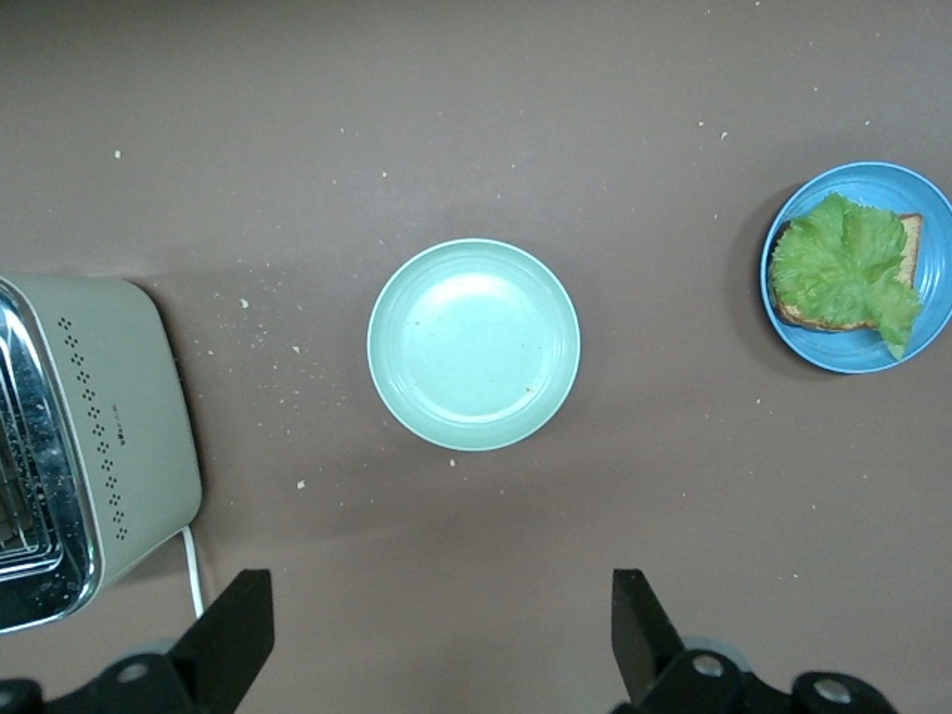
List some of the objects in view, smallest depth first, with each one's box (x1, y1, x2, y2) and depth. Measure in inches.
white toaster: [0, 275, 201, 632]; 16.1 in
green lettuce leaf: [771, 193, 922, 360]; 20.8 in
bread slice: [772, 214, 924, 332]; 21.3 in
blue plate: [760, 162, 952, 373]; 21.7 in
blue plate: [367, 238, 580, 451]; 21.9 in

